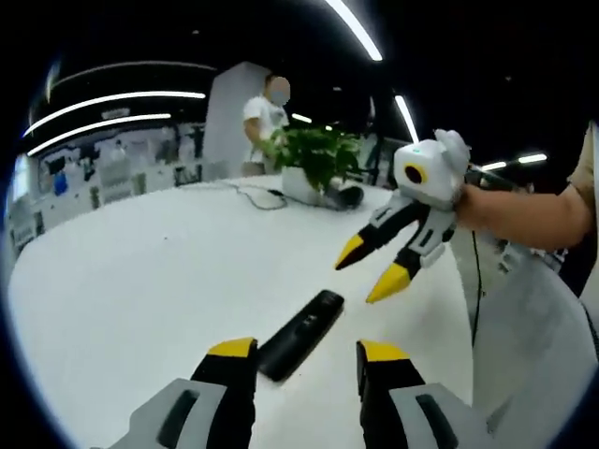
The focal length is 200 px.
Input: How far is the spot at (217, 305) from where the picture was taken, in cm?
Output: 23.5
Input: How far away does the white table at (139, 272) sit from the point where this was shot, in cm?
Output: 25.0
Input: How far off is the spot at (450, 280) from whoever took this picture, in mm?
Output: 353
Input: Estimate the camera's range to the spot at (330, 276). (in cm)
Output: 33.3
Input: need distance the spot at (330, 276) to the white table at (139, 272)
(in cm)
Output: 34.4
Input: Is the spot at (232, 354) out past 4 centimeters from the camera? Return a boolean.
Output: True
